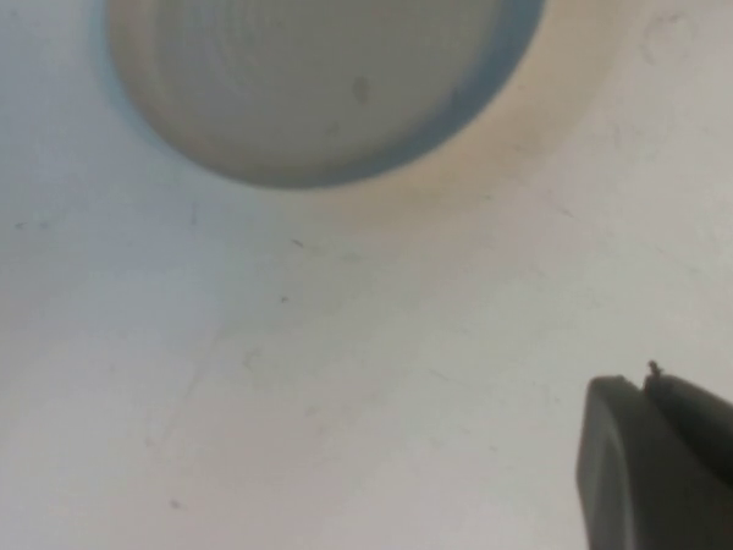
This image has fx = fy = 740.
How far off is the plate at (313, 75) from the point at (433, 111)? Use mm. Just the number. 56
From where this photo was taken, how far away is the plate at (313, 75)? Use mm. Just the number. 329
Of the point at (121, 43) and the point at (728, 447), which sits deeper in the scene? point at (121, 43)
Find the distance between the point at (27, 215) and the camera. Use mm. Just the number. 334
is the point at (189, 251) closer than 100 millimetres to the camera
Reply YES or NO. NO.
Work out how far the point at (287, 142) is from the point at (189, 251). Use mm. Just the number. 64
